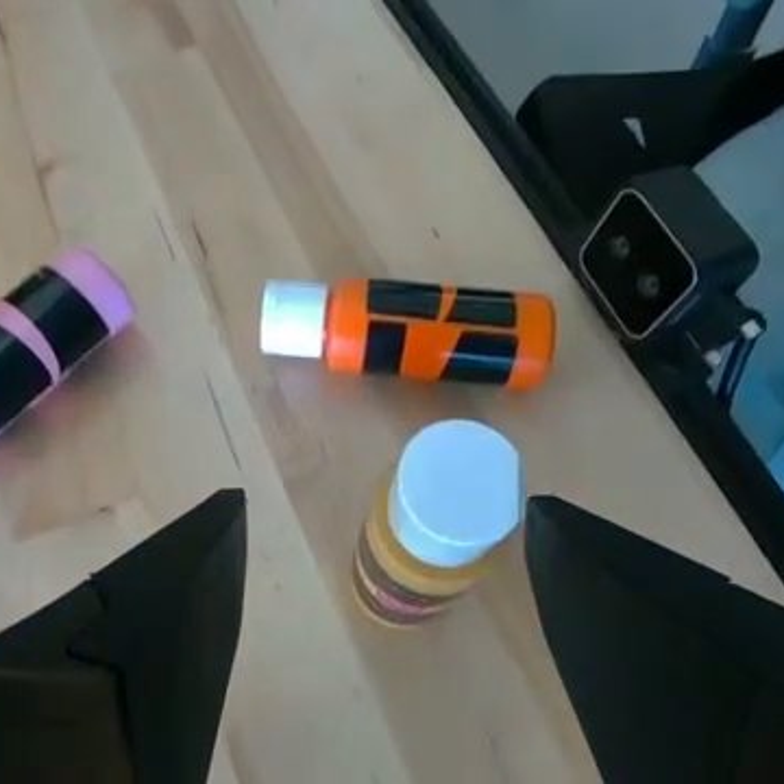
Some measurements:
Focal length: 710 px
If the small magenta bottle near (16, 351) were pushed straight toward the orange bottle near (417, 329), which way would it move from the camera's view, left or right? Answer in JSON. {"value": "right"}
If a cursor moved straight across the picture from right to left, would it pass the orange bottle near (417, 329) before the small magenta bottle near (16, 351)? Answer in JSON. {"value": "yes"}
